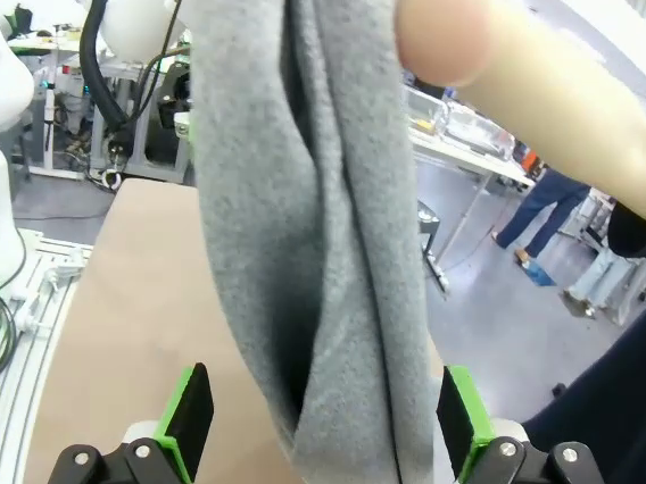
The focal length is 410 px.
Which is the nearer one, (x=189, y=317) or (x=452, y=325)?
(x=189, y=317)

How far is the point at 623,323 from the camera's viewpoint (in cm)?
302.3

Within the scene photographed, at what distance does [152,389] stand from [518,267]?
10.648 feet

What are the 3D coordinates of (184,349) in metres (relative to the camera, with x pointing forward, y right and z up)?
(0.515, -0.185, -0.142)

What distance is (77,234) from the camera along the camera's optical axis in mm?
1858

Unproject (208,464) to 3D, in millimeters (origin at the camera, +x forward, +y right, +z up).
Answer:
(396, -128, -245)

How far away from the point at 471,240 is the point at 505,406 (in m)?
1.66

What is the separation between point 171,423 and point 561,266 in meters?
4.14

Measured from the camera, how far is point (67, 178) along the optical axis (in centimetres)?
220.8

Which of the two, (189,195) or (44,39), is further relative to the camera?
(44,39)

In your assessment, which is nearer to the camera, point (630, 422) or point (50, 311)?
point (630, 422)

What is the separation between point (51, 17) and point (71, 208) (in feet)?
3.64

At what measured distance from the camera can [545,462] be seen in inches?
3.16

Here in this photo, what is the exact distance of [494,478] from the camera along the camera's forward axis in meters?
0.07

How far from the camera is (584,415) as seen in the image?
426mm

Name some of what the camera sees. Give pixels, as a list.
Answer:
- pants (326, 239)

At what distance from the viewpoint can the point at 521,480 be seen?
77mm

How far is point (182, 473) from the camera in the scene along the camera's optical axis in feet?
0.31
